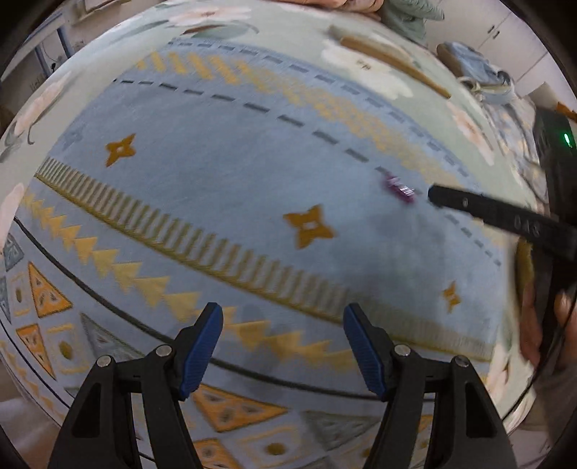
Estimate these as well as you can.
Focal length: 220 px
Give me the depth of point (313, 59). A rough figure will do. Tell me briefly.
The camera is 10 inches from point (313, 59).
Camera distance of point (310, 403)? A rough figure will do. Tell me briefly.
Roughly 6 inches from the viewpoint.
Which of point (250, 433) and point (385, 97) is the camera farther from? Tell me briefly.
Point (385, 97).
